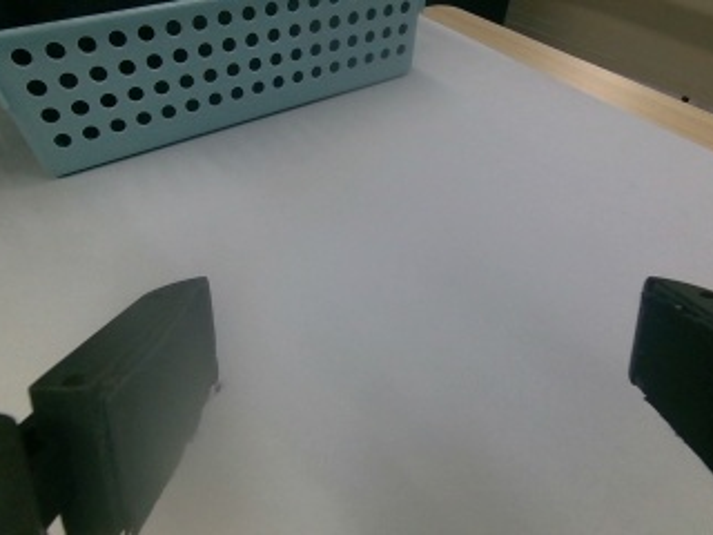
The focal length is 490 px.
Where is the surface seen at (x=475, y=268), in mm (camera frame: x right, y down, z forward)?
(60, 1, 240)

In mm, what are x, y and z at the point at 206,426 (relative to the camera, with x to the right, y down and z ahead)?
(-56, 60, 184)

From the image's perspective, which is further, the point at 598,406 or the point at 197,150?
the point at 197,150

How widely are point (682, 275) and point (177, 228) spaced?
26.3cm

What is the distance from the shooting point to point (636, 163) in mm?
305

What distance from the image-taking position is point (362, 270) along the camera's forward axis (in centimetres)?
24.0

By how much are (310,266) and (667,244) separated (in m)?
0.191

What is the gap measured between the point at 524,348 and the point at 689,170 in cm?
19.6

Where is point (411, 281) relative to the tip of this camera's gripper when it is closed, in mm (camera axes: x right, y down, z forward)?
(12, -1, 122)

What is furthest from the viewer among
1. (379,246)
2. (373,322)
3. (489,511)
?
(379,246)

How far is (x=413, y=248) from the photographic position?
25.1 cm

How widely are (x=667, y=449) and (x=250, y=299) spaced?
0.597 ft

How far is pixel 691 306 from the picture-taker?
79 mm

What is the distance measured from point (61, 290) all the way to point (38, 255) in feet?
0.102

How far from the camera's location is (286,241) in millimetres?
254

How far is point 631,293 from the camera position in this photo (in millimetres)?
228

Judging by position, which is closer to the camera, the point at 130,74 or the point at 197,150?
the point at 130,74

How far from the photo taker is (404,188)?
28.6 cm

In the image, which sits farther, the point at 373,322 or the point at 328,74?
the point at 328,74

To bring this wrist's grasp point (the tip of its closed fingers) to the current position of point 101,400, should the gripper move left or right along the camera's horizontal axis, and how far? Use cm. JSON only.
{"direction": "left", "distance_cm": 4.5}

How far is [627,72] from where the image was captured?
1.322m

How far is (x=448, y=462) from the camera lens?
0.570 feet

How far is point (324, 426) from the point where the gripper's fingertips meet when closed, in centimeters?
9.3

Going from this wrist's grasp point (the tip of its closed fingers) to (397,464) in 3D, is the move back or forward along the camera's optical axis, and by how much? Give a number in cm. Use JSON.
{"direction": "forward", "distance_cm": 6.1}

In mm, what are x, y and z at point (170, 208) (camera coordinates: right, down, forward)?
(-103, -33, 273)

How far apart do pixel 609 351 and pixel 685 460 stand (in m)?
0.050

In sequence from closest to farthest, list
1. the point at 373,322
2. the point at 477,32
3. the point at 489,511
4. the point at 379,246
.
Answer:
the point at 489,511 → the point at 373,322 → the point at 379,246 → the point at 477,32
